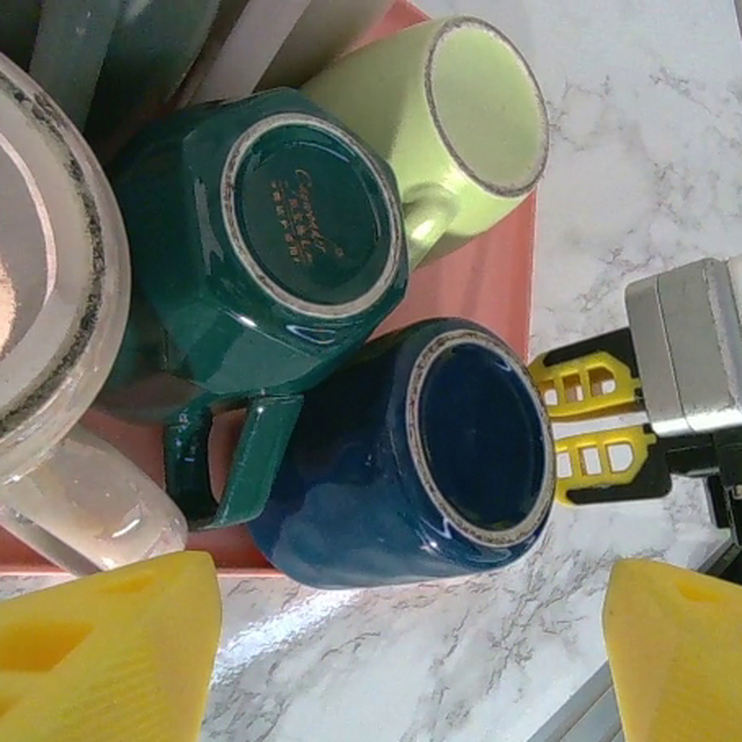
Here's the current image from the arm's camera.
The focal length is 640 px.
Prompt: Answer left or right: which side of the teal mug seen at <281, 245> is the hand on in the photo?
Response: right

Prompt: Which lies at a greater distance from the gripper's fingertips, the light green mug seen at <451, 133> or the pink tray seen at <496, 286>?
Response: the pink tray

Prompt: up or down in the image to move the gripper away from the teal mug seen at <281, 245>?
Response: down

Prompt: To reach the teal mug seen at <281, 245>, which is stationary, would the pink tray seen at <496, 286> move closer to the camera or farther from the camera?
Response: closer

